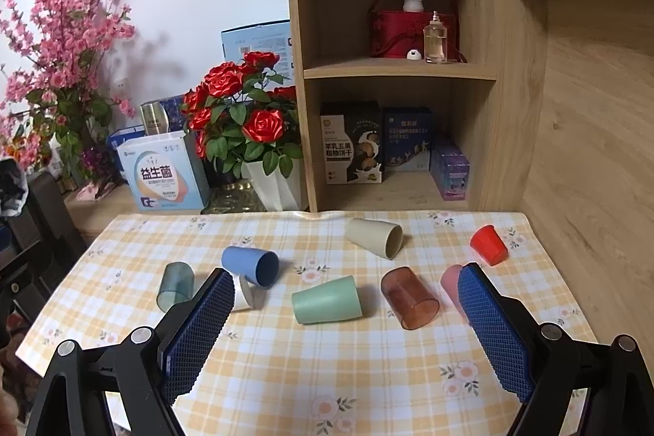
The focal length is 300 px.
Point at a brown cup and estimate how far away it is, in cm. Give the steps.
Pixel: (410, 303)
Endpoints: (391, 308), (425, 287)
Size in the image = sqrt((425 - 391)**2 + (308 - 287)**2) = 40 px
Actual size ~ 6.2 cm
Depth = focal length * actual size / size in the image = 300 * 6.2 / 40 = 46.5 cm
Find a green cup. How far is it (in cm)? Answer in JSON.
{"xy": [327, 300], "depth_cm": 45.2}
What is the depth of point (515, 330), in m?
0.072
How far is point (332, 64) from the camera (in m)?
0.614
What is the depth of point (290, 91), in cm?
67.4
